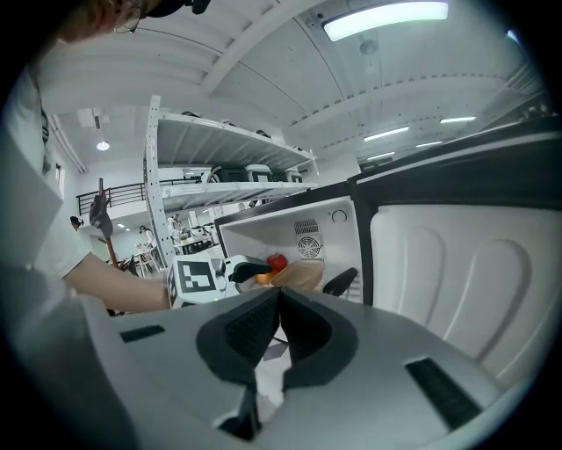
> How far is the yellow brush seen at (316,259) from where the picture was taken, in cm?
Yellow brush not found.
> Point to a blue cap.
No blue cap in view.
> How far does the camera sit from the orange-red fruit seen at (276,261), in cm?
48.7
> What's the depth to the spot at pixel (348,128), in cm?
281.4
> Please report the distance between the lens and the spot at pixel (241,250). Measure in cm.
44.0
